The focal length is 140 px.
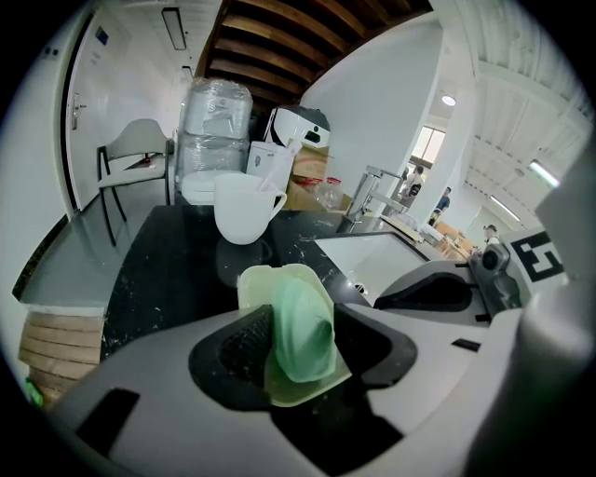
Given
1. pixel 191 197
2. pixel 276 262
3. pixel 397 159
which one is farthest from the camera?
pixel 397 159

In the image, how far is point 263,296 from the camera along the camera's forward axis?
4.98 inches

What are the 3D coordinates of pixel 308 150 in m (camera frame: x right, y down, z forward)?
(0.049, -0.652, 0.938)

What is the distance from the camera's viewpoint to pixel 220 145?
852mm

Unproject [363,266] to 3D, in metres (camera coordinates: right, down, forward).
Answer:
(0.227, 0.105, 0.488)

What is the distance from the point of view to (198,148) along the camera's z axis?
776mm

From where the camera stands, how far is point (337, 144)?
47.87 inches

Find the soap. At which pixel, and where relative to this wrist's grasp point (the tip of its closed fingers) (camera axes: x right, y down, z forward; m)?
(303, 326), offset (-0.007, 0.008, -0.022)

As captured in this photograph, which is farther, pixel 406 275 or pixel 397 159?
pixel 397 159

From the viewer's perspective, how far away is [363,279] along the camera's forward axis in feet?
1.51

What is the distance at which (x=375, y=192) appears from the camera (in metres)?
0.36

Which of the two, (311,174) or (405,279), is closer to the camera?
(405,279)

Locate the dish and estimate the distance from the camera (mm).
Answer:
(264, 279), 142 mm

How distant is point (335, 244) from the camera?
0.34 metres

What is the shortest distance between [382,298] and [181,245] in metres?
0.25

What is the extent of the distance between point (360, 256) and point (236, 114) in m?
1.25

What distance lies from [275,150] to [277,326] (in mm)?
932

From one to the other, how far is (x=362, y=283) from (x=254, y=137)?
1.83 m

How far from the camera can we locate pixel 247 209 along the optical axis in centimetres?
15.8
